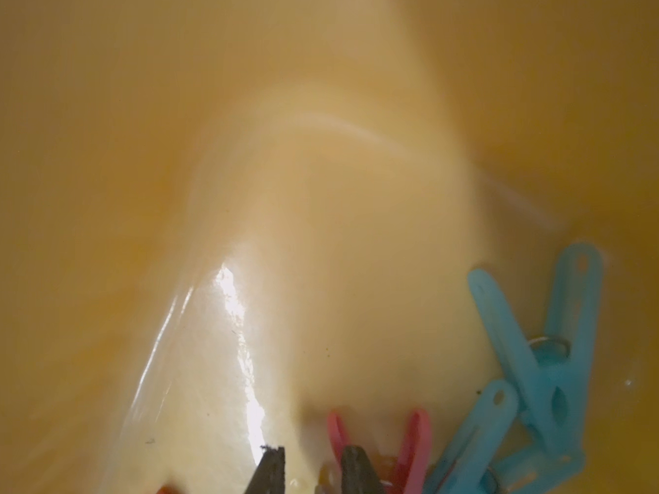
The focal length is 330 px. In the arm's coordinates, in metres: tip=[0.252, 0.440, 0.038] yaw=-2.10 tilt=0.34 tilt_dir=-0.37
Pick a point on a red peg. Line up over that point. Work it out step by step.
Red peg: pixel (414, 451)
Spot straight below the gripper: (316, 432)
Offset right in the picture ≈ 0.031 m
Offset up in the picture ≈ -0.002 m
Picture right, in the arm's axes = (cos(yaw), sin(yaw)) = (cos(-2.10), sin(-2.10)) = (-0.505, -0.863)
Picture up, in the arm's axes = (-sin(yaw), cos(yaw)) = (0.863, -0.505)
Move = offset right * picture right + offset up * picture up = 0.031 * (-0.505, -0.863) + (-0.002) * (0.863, -0.505) = (-0.017, -0.026) m
New position = tip + move = (0.252, 0.440) + (-0.017, -0.026) = (0.235, 0.414) m
Distance to move = sqrt((-0.017)^2 + (-0.026)^2) = 0.031 m
Lined up to begin with (within 0.02 m)? 0.031 >= 0.02, so no
